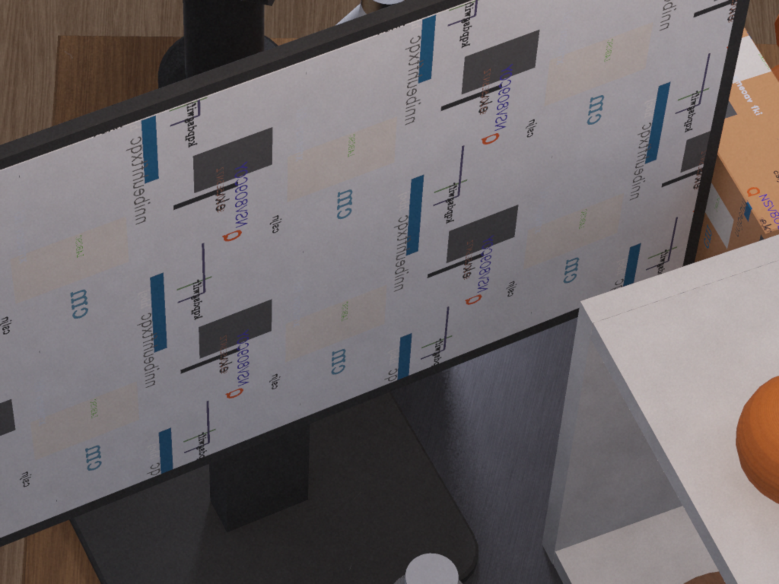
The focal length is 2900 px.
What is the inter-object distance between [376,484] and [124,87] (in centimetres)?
36.4

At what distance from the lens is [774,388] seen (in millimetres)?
1480

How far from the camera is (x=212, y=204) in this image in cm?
148.2

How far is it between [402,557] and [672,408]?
11.49 inches

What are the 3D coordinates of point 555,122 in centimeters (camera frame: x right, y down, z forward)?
(9.0, -9.2, 157.2)

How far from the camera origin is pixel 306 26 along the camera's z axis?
115.16 inches

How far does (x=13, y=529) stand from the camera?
1640 mm

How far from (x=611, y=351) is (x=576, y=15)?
7.34 inches

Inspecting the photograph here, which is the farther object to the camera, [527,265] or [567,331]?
[567,331]

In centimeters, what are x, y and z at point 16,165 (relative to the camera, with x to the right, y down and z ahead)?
(-17.7, -6.0, 138.0)

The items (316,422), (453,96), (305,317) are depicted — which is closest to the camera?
(453,96)

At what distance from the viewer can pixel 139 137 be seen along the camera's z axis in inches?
55.44

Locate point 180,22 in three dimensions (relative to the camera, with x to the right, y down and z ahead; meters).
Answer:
(-0.210, -0.272, 2.922)

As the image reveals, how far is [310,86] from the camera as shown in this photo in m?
1.441

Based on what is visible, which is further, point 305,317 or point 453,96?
point 305,317

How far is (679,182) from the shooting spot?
1684 millimetres

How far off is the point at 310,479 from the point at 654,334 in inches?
12.56

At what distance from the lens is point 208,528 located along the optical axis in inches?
70.19

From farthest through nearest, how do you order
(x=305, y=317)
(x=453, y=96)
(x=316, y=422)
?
(x=316, y=422), (x=305, y=317), (x=453, y=96)

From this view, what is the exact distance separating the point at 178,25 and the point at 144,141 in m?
1.523

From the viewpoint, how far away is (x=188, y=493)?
1796mm

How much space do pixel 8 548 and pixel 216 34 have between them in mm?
825
